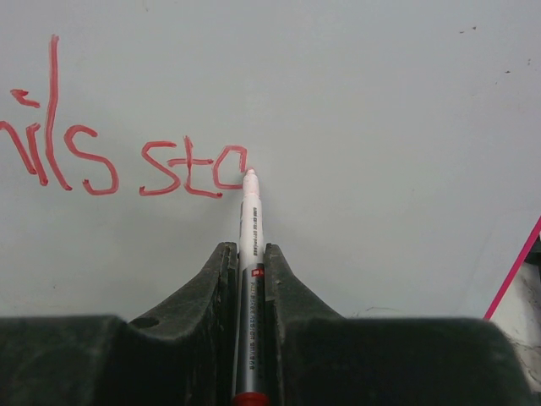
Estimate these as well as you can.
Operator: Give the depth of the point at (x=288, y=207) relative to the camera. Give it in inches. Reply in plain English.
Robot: Along the camera's viewing axis, the point at (x=288, y=207) is 8.5 in out.
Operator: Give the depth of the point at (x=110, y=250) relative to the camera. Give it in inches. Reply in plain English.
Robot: Along the camera's viewing axis, the point at (x=110, y=250) is 8.3 in out.
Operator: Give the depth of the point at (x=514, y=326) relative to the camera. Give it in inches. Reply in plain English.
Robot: Along the camera's viewing axis, the point at (x=514, y=326) is 14.9 in out.
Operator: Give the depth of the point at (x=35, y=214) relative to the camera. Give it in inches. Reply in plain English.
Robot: Along the camera's viewing axis, the point at (x=35, y=214) is 7.6 in out.
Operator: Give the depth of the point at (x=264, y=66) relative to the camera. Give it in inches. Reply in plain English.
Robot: Along the camera's viewing axis, the point at (x=264, y=66) is 7.0 in out.
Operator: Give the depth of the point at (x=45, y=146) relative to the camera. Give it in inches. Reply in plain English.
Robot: Along the camera's viewing axis, the point at (x=45, y=146) is 7.1 in out.
